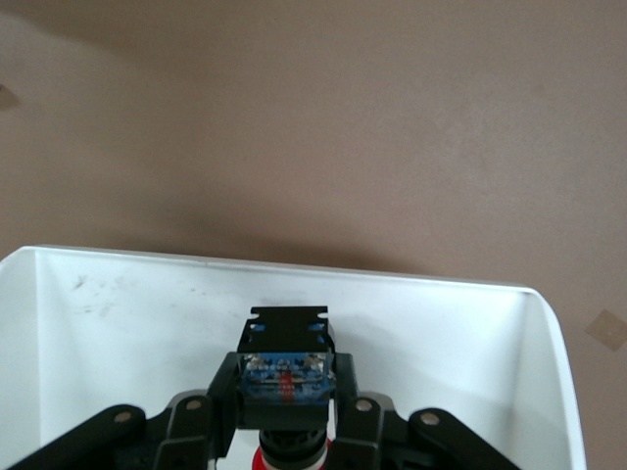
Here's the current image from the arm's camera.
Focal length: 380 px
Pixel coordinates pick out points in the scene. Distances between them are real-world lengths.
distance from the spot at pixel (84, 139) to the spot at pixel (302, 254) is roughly 0.22 m
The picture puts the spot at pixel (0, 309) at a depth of 0.18 m.
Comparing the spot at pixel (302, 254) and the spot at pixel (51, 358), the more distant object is the spot at pixel (302, 254).
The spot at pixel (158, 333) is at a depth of 0.19 m.
